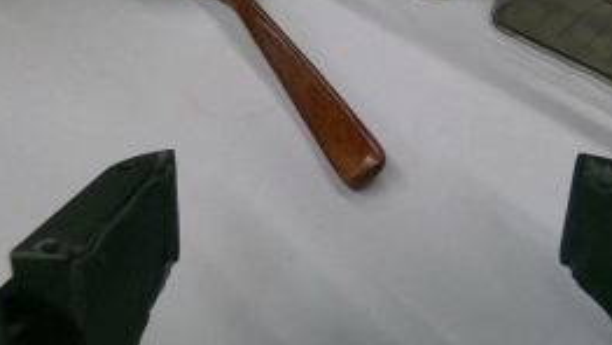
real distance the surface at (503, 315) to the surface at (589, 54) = 108 millimeters.
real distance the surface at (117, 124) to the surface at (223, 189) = 48 millimeters.
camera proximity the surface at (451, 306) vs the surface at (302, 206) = The surface at (451, 306).
